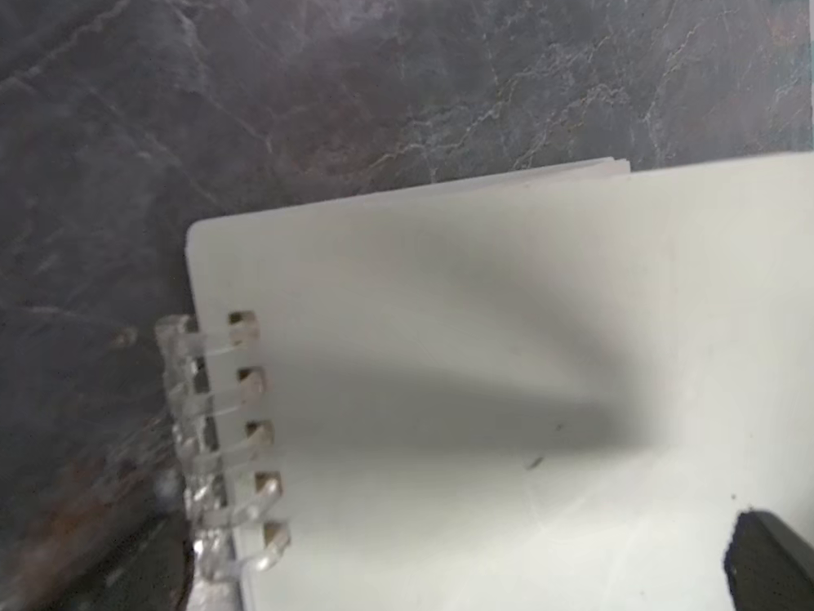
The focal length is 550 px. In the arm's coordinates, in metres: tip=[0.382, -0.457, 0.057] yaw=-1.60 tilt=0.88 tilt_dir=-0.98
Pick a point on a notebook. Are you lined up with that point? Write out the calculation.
Notebook: at (495, 385)
Spot straight below the gripper: (392, 516)
Offset right in the picture ≈ 0.016 m
Offset up in the picture ≈ 0.022 m
Picture right, in the arm's axes = (cos(yaw), sin(yaw)) = (cos(-1.60), sin(-1.60)) = (-0.029, -1.000)
Picture up, in the arm's axes = (-sin(yaw), cos(yaw)) = (1.000, -0.029)
Move = offset right · picture right + offset up · picture up = 0.016 · (-0.029, -1.000) + 0.022 · (1.000, -0.029) = (0.022, -0.017) m
Target = tip + move = (0.382, -0.457) + (0.022, -0.017) = (0.404, -0.474) m
Length of the move = √(0.022² + (-0.017)²) = 0.028 m
Lined up (within 0.02 m)? 0.028 ≥ 0.02, so no
